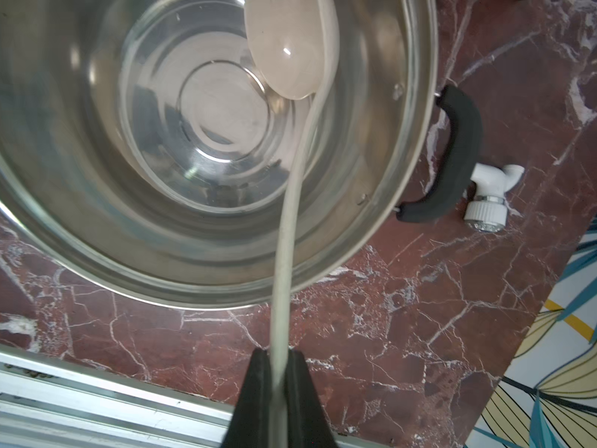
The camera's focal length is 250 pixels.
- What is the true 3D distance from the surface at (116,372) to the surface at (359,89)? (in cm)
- Best guess: 35.3 cm.
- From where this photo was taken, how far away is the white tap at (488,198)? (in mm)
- It's roughly 313 mm from the lens.
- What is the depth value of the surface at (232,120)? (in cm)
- Close to 24.3 cm.
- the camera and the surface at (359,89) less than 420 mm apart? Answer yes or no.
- yes
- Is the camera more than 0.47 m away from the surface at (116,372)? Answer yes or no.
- no
